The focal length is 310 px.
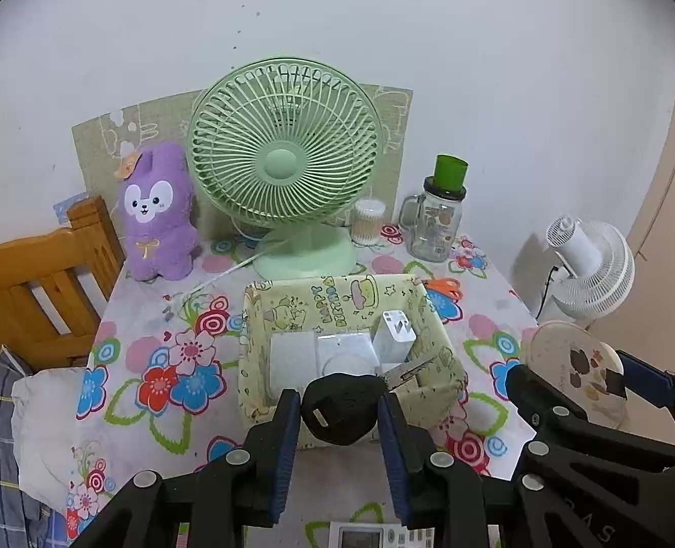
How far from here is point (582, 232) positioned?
1.928 feet

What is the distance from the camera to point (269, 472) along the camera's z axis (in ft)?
0.22

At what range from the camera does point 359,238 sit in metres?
0.57

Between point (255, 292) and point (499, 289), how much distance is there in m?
0.42

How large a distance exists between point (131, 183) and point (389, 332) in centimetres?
44.8

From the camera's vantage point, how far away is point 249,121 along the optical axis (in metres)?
0.27

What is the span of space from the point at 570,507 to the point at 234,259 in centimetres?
54.2

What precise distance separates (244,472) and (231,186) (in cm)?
31.1

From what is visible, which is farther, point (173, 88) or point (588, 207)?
point (588, 207)

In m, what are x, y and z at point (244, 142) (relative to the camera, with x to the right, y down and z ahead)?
(-0.092, -0.135, 0.286)

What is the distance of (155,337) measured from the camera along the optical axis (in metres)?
0.38

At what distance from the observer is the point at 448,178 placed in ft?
1.50

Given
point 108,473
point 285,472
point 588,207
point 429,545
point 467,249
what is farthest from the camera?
point 588,207

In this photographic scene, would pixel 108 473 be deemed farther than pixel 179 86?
No

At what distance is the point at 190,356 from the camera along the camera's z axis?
0.36 meters

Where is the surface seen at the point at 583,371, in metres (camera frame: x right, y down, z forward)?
(0.130, 0.045, 0.119)

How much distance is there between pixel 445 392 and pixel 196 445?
0.850ft

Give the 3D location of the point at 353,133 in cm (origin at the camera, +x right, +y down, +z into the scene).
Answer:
(1.6, -14.5, 29.5)

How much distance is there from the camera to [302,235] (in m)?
0.49

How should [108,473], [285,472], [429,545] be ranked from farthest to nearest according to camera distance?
[108,473]
[429,545]
[285,472]

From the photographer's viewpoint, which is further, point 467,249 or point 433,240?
point 467,249

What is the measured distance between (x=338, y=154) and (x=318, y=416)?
0.866ft

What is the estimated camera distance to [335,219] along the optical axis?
0.61 m
